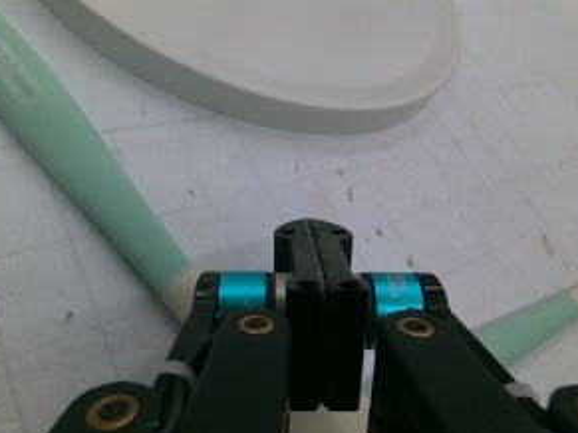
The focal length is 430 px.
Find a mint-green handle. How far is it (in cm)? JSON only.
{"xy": [38, 110], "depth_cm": 11.4}
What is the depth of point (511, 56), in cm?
24.4
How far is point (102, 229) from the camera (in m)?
0.11
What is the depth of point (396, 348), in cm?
6.4
